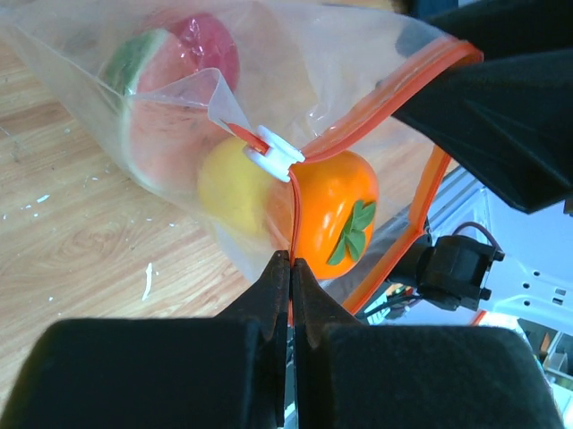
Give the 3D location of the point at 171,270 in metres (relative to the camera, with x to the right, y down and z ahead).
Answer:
(-0.113, 0.049, 0.326)

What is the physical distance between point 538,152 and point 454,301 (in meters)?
0.323

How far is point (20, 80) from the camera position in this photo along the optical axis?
0.242 meters

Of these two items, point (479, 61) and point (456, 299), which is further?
point (456, 299)

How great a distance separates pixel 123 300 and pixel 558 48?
331 mm

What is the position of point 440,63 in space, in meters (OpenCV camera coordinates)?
(0.054, -0.056, 0.126)

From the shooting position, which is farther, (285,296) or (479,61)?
(479,61)

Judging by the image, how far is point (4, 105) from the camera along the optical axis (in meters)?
0.239

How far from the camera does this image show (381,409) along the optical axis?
1.17 inches

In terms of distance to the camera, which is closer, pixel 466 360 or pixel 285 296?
pixel 466 360

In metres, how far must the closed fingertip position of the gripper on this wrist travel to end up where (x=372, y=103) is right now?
0.071

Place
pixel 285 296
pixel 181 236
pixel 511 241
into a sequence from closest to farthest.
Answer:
pixel 285 296 → pixel 181 236 → pixel 511 241

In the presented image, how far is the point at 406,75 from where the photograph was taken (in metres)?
0.126

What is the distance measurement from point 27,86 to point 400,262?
16.85 inches

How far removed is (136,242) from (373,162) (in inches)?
12.52

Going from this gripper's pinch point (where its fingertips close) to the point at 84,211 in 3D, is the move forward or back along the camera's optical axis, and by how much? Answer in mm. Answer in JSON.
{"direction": "forward", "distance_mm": 127}

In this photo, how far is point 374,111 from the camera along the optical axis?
0.399 ft

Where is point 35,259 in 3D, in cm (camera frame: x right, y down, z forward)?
(-19.4, 3.2, 26.0)

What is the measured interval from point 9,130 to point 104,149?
0.060m

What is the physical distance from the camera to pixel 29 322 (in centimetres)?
26.3

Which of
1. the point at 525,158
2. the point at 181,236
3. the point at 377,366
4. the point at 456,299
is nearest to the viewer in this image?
the point at 377,366

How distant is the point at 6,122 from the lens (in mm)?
241

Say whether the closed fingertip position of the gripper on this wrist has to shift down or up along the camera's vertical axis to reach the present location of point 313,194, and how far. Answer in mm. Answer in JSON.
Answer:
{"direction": "up", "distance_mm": 31}

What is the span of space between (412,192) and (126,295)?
42.2cm

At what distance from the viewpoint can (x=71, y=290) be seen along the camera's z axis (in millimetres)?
277

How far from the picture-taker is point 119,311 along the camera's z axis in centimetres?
30.2

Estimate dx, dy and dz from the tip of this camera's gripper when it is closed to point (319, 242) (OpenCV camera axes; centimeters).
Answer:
(1.6, -0.5, 4.6)
